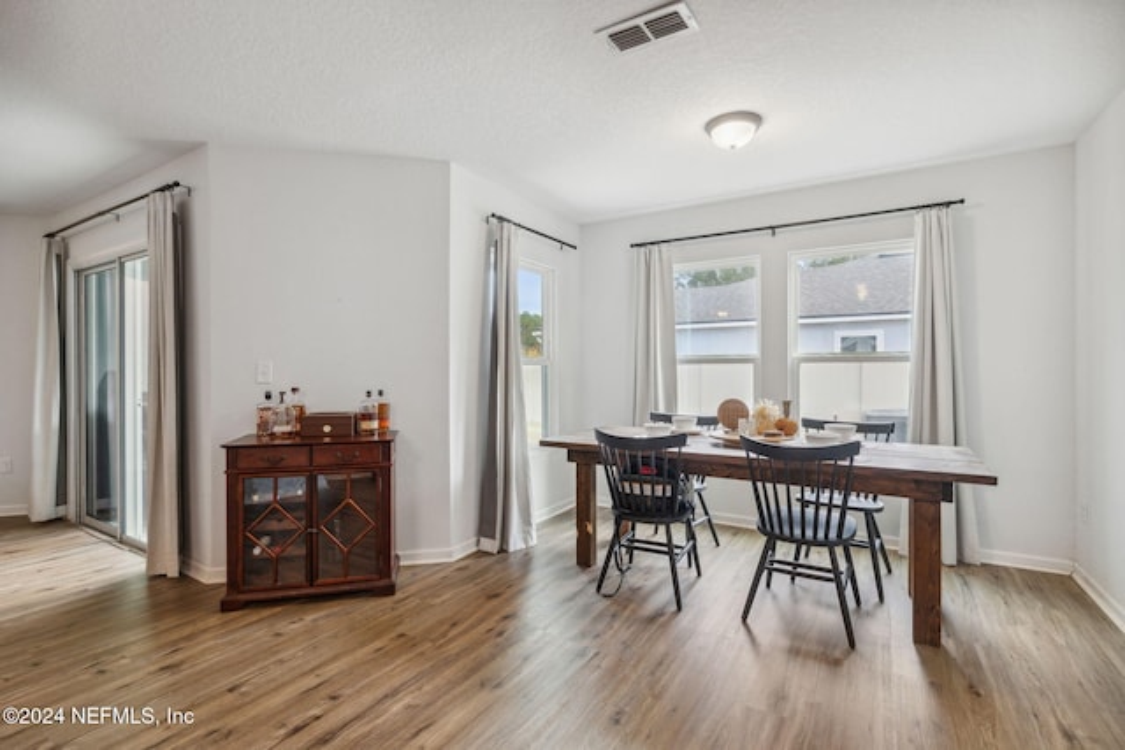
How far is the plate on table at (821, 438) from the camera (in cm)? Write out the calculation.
Opposite edges: (805, 440), (841, 438)
Real size ≈ 18.0 cm
Size in pixels = √((841 - 805)² + (440 - 438)²) = 36 px
Focal length ≈ 550 px
Depth = focal length · real size / size in pixels = 550 · 18.0 / 36 = 275.0 cm
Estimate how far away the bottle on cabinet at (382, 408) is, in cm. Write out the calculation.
Opposite edges: (380, 388), (384, 432)
Real size ≈ 26.2 cm
Size in pixels = √((384 - 380)² + (432 - 388)²) = 44 px
Depth = focal length · real size / size in pixels = 550 · 26.2 / 44 = 327.5 cm
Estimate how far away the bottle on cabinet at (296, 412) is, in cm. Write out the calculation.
Opposite edges: (295, 386), (298, 432)
Real size ≈ 26.6 cm
Size in pixels = √((298 - 295)² + (432 - 386)²) = 46 px
Depth = focal length · real size / size in pixels = 550 · 26.6 / 46 = 318.0 cm
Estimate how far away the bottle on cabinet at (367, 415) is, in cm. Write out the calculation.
Opposite edges: (367, 390), (367, 435)
Real size ≈ 25.2 cm
Size in pixels = 435 - 390 = 45 px
Depth = focal length · real size / size in pixels = 550 · 25.2 / 45 = 308.0 cm
